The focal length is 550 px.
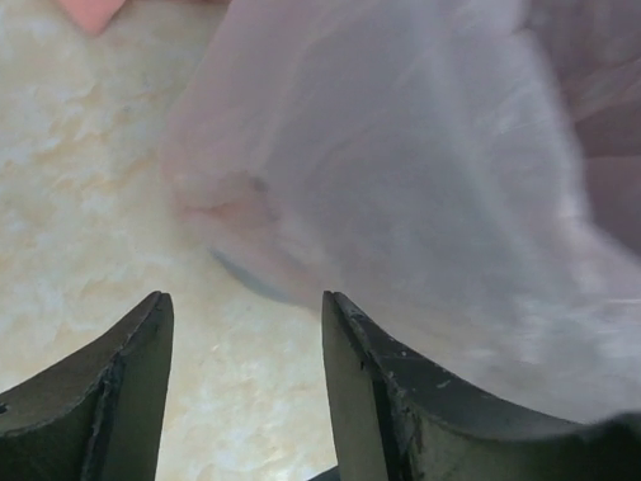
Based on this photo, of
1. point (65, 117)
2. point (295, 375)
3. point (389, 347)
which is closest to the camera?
point (389, 347)

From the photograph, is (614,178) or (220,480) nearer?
(614,178)

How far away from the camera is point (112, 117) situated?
0.361 meters

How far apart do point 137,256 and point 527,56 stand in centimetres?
29.0

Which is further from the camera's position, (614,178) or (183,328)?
(183,328)

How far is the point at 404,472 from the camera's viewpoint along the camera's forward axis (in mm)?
75

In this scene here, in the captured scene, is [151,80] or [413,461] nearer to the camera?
[413,461]

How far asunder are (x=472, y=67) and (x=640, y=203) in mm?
184

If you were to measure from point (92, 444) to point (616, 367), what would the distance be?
134 millimetres

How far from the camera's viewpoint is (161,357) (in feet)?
0.419

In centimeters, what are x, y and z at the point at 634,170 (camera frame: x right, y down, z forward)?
(15.3, -3.5, 29.1)

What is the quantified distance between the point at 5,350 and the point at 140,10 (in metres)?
0.251

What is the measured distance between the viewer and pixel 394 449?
79 mm

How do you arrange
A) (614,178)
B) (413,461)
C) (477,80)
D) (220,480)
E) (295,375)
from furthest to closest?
1. (295,375)
2. (220,480)
3. (614,178)
4. (477,80)
5. (413,461)

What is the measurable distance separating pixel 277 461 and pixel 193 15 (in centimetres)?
33.5

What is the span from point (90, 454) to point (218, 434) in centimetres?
32.7

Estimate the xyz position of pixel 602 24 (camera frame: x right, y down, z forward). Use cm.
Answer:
(14.7, -11.4, 30.8)

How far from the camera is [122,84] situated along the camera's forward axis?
14.46 inches

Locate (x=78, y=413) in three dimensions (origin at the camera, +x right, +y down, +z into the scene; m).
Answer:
(-0.032, 0.023, 0.068)

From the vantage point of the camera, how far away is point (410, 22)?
0.452 feet

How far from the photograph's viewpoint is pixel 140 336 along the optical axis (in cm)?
10.5

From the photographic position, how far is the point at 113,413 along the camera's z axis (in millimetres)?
82

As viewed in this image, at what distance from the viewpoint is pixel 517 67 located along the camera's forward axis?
5.26 inches
